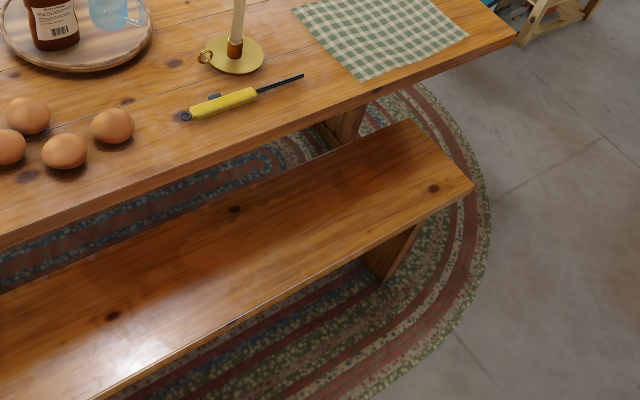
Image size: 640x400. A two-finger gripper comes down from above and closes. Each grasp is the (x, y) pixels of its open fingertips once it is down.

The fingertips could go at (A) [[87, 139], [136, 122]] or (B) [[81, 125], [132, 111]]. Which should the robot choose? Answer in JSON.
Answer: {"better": "A", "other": "slips"}

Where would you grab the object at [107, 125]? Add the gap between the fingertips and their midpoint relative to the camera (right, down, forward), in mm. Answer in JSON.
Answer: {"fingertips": [[85, 133], [140, 129]], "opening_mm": 90, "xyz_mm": [-356, -118, 1015]}

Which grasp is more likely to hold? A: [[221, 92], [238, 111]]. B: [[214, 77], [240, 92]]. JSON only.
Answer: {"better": "A", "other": "misses"}

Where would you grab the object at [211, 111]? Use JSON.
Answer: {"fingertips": [[236, 89], [242, 112]]}

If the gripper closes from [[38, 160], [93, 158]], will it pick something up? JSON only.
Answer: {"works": true}

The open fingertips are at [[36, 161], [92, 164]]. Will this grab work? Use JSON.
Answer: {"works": true}

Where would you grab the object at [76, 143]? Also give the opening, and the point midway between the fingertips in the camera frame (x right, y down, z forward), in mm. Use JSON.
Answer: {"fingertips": [[36, 163], [94, 153]], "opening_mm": 90, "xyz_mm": [-416, -69, 964]}

